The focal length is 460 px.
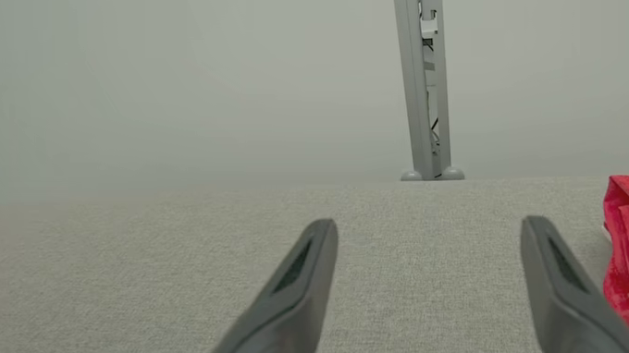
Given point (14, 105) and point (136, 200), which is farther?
point (14, 105)

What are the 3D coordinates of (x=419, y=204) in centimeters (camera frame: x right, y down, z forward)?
(10.1, 2.7, 43.7)

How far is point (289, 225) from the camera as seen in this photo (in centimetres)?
44.5

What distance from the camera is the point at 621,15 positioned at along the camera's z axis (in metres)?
0.590

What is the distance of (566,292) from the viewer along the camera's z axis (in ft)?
0.249

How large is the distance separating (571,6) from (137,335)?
0.665 metres

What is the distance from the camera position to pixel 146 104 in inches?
34.80

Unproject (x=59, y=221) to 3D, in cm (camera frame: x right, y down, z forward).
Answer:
(-27.9, 5.1, 58.3)

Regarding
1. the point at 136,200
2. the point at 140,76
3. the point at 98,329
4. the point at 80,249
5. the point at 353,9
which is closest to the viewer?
the point at 98,329

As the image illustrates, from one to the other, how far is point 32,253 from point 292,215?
25.2cm

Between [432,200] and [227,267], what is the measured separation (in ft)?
0.644

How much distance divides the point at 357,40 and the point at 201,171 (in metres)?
0.390

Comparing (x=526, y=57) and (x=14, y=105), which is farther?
(x=14, y=105)

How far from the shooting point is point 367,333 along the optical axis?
0.957 ft

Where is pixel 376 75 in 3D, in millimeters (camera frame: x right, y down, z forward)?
(100, -166, 745)

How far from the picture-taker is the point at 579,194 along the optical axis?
39.7 cm

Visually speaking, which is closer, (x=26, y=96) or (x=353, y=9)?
(x=353, y=9)

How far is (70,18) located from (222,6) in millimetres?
261

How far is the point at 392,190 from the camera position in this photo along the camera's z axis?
0.479m

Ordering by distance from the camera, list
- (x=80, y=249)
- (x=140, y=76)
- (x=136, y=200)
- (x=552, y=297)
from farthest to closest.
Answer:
(x=140, y=76)
(x=136, y=200)
(x=80, y=249)
(x=552, y=297)

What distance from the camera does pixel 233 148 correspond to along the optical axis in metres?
0.876

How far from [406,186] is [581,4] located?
409mm

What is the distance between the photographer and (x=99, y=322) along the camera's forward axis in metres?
0.369
